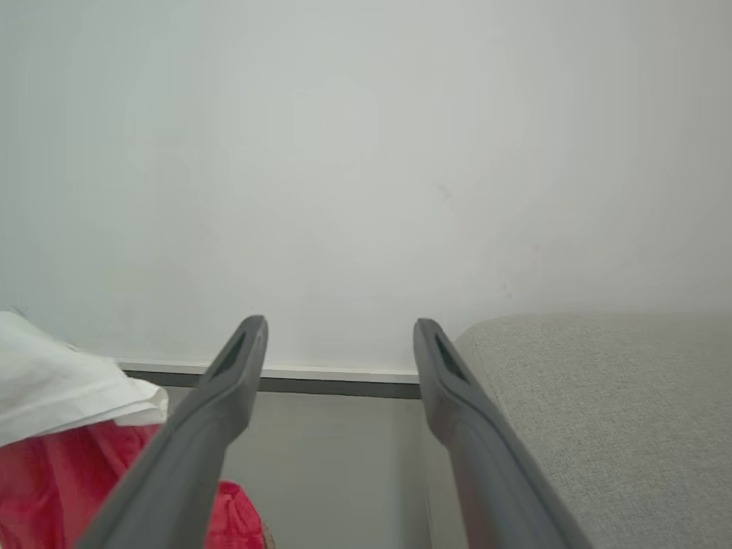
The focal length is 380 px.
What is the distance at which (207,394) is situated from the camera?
0.256ft

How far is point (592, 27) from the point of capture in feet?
1.771

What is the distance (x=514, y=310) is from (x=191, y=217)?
0.623 meters

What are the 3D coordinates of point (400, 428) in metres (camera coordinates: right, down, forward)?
(0.068, 0.309, 0.725)

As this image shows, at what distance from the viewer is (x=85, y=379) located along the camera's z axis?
201mm

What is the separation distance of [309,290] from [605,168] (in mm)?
537

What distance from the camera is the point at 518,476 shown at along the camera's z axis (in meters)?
0.060

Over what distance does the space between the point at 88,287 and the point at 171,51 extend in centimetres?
48.8

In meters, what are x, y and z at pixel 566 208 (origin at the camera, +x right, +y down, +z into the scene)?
(0.330, -0.108, 0.637)

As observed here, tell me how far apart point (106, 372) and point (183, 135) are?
522 millimetres

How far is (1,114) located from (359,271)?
69.3 cm

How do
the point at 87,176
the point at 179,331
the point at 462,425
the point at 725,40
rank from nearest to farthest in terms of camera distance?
the point at 462,425 → the point at 725,40 → the point at 87,176 → the point at 179,331

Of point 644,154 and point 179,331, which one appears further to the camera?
point 179,331

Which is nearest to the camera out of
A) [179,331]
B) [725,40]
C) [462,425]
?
[462,425]

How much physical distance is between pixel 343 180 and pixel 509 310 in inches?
15.38

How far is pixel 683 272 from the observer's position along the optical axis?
669 millimetres

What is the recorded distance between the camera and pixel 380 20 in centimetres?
54.7

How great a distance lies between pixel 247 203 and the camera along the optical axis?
2.145 ft

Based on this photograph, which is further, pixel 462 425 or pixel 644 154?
pixel 644 154

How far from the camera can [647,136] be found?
23.21 inches

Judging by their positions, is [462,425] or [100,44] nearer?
[462,425]

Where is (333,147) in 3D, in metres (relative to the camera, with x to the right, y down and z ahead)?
(-0.055, -0.205, 0.615)

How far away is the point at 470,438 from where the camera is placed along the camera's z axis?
0.069 metres
